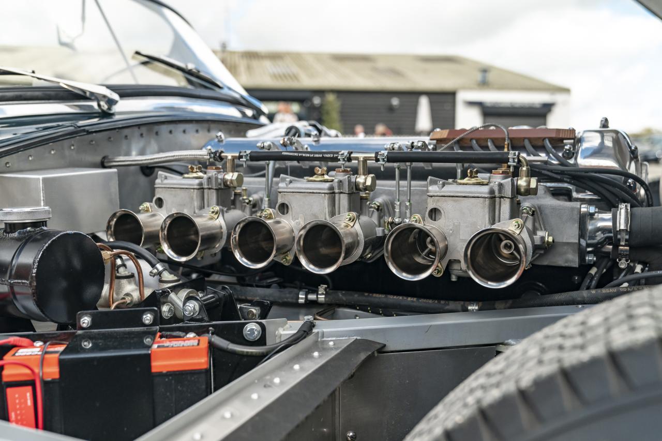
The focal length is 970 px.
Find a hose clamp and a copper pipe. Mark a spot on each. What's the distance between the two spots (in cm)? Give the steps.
Hose clamp: pixel (622, 236), depth ~ 111.7 cm
Copper pipe: pixel (111, 275), depth ~ 113.3 cm
Gap in the image plane ~ 59.6 cm
Depth gap = 113.3 - 111.7 = 1.6 cm
Straight-line distance = sqrt(gap in the image plane**2 + depth gap**2) = sqrt(59.6**2 + 1.6**2) = 59.6 cm
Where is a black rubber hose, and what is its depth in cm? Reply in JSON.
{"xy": [427, 304], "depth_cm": 118.8}
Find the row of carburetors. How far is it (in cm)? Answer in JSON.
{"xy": [376, 216], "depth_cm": 119.3}
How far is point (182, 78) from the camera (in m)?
1.677
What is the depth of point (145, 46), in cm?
162.2
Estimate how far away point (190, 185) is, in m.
1.229
